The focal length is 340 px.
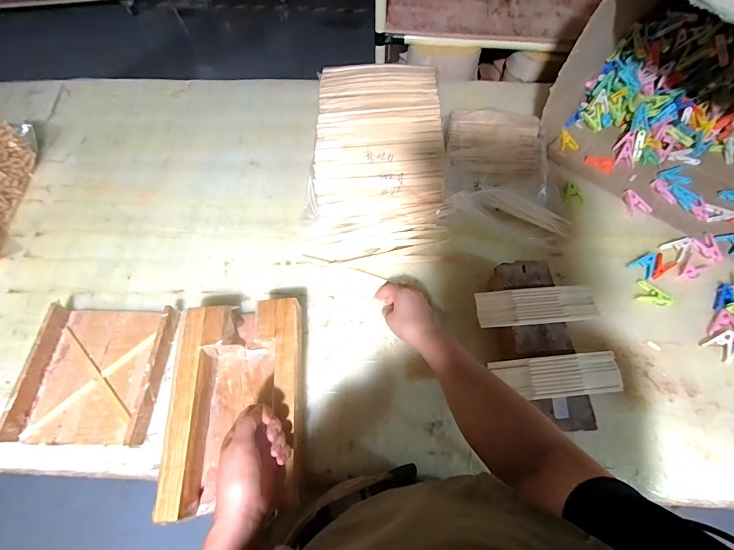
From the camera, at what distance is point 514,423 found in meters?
0.351

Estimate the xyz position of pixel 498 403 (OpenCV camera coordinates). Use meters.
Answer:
(0.141, 0.138, 0.368)

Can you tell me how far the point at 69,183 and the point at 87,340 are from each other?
1.215 ft

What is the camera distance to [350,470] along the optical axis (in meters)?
0.474

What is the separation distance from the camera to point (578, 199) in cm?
67.6

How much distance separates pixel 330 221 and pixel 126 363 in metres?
0.404

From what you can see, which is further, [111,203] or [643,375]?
[111,203]

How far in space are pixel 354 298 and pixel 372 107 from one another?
0.391m

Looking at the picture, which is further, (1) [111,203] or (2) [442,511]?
(1) [111,203]

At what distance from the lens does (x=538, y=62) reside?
2.938ft

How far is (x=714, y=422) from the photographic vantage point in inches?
19.38

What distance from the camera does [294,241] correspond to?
0.635 meters

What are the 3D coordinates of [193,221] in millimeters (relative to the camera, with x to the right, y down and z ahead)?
(-336, -103, 663)

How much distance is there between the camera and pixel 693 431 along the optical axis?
1.595 feet

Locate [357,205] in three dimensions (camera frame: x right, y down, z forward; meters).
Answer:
(-0.018, -0.128, 0.628)

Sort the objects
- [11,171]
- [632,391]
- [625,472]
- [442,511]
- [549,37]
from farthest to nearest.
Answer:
[549,37], [11,171], [632,391], [625,472], [442,511]

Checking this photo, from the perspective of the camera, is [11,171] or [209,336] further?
[11,171]

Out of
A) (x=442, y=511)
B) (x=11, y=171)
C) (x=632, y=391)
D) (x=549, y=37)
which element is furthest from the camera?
(x=549, y=37)

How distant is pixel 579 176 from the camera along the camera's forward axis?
0.699 metres

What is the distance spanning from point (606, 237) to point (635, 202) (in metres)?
0.108

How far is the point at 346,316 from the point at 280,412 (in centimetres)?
18.4

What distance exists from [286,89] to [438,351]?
74.3 cm

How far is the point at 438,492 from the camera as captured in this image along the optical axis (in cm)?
28.9
